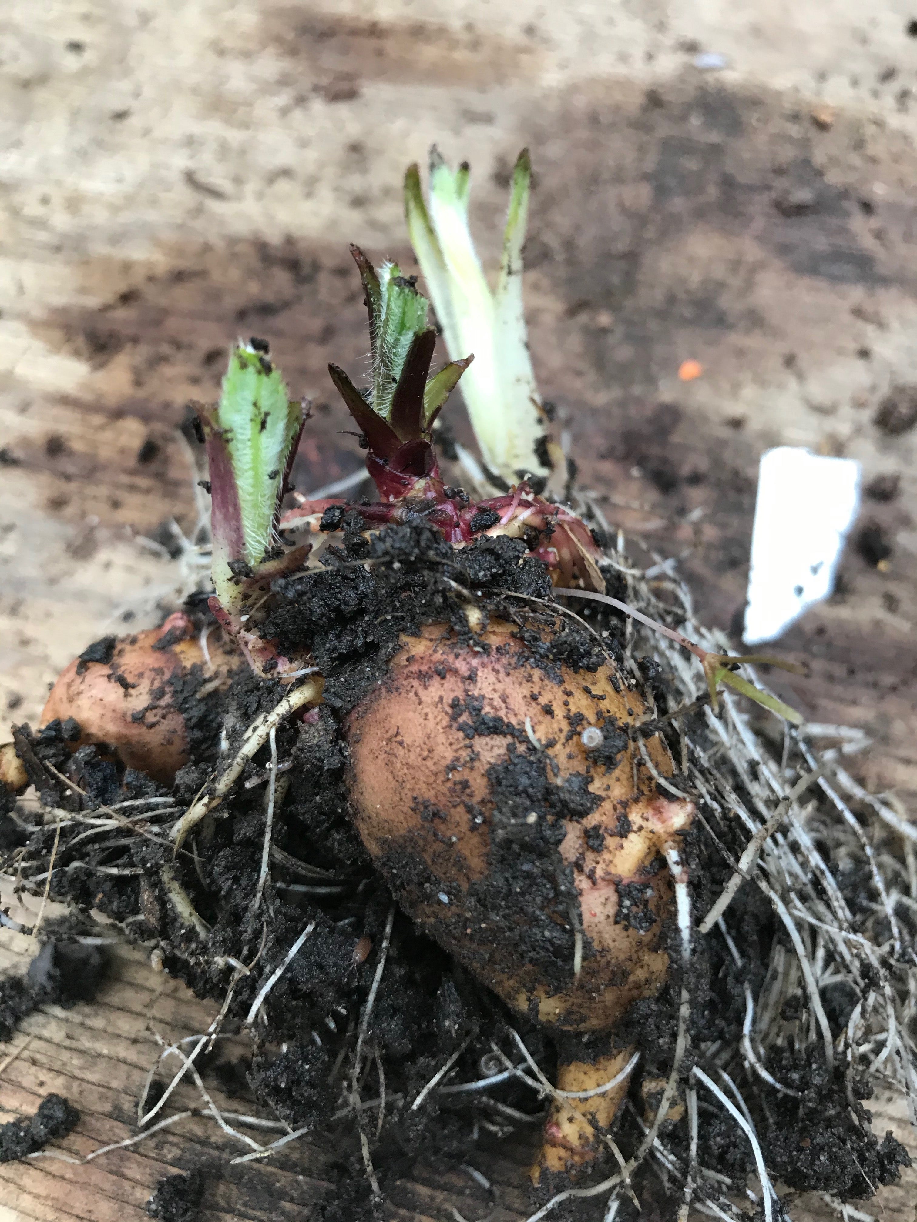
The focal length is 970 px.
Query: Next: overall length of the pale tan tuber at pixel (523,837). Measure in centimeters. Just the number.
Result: 4.2
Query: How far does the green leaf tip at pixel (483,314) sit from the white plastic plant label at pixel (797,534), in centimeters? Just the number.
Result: 4.8
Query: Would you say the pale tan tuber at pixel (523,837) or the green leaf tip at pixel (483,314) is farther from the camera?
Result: green leaf tip
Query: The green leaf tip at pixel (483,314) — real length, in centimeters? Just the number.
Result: 4.0
